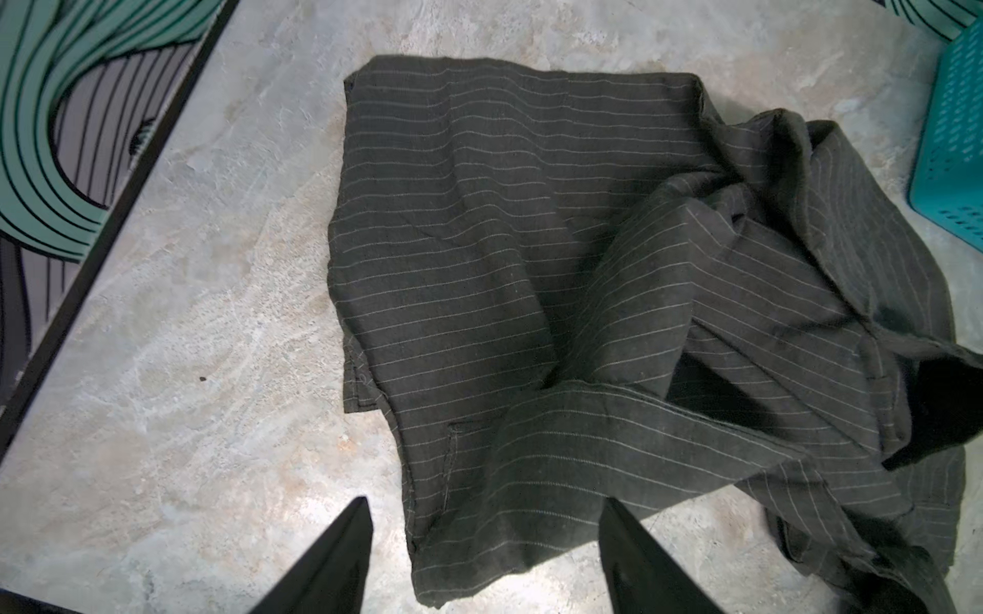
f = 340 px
For the fingertips to be even with the striped cloth @ (x=640, y=297), the arm must advance 12 cm.
The lateral shift required before the jaws line up with the striped cloth @ (x=640, y=297) is 9 cm right.
